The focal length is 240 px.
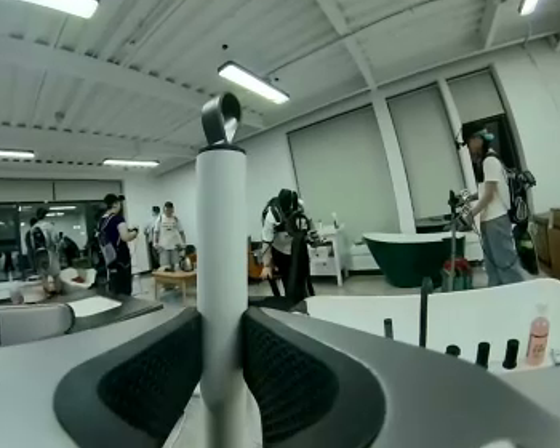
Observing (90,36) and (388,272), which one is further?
(388,272)

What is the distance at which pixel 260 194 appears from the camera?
455.9 cm

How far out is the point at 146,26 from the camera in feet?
4.499

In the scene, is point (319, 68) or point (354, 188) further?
point (354, 188)

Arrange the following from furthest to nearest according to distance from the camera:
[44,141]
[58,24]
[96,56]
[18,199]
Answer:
[18,199], [44,141], [96,56], [58,24]

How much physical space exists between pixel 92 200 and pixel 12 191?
167.2 cm

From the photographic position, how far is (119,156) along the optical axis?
12.039ft

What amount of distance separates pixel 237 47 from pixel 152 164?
10.100 ft

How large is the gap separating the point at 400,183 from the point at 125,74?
3.726m

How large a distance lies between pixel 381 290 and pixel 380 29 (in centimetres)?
297.5

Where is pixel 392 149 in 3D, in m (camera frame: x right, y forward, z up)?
(1.672, 3.372, 1.025)

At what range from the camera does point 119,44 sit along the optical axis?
144.4cm

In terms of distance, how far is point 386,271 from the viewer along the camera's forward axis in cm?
302.1

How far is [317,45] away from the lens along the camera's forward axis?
226.7 cm

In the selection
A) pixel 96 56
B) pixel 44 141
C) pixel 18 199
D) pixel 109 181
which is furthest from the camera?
pixel 109 181

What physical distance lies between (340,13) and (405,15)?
926mm

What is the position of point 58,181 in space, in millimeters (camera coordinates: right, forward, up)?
(-4315, 3447, 708)

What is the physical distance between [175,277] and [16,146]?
3.254 metres

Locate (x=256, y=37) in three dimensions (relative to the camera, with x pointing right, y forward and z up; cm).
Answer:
(-15.0, 194.1, 181.1)

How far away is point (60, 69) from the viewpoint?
122.7cm

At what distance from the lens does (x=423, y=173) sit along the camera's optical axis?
3.291 metres

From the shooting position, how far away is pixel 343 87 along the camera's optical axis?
333.7 cm
